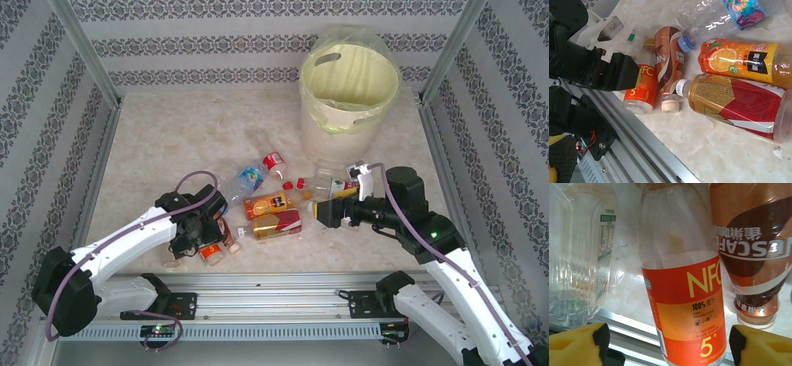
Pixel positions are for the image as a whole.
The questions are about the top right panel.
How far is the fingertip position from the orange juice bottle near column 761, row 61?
~0.236 meters

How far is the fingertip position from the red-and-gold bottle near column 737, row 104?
~0.208 meters

